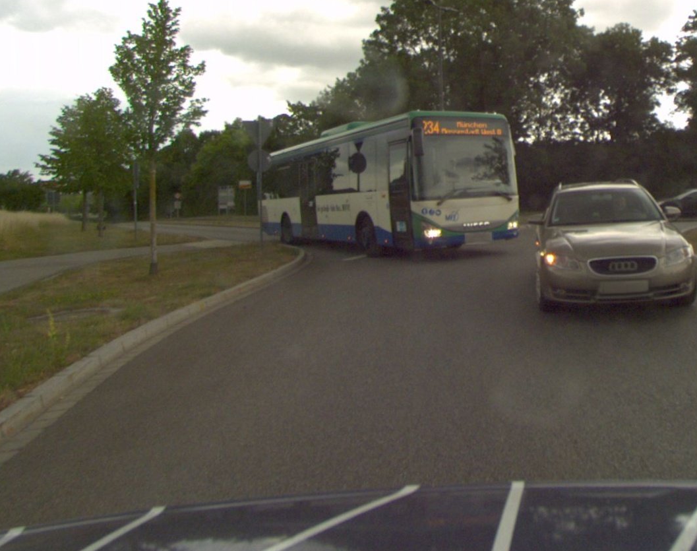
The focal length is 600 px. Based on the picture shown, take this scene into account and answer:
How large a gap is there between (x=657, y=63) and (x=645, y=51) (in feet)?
3.91

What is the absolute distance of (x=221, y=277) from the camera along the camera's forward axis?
41.9 ft

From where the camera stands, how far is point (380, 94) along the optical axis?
136 feet

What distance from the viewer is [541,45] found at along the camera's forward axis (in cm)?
3898

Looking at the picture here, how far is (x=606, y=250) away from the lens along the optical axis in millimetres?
5974

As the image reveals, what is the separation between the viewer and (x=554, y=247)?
672 centimetres

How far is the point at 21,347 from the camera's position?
7.90 meters

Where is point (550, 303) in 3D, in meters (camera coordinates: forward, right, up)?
(6.44, 2.24, -0.35)

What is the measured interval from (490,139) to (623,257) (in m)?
6.77

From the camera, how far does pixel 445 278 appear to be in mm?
10729

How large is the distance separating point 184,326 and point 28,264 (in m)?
12.0

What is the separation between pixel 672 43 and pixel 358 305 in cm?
3885

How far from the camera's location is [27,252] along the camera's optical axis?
2197cm

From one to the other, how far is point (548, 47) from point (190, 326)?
114 ft

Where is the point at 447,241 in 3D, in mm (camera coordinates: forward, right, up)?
(11632, 1970, 617)

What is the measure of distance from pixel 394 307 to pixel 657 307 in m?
3.50

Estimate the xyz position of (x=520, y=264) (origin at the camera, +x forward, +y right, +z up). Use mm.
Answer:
(11426, 3377, 164)

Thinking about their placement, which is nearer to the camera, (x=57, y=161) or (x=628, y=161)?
(x=57, y=161)

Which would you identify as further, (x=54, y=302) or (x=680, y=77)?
(x=680, y=77)

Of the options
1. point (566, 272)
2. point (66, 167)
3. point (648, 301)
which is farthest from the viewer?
point (66, 167)

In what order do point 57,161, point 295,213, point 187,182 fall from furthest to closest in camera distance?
point 187,182 > point 57,161 > point 295,213

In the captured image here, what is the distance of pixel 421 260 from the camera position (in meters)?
13.4
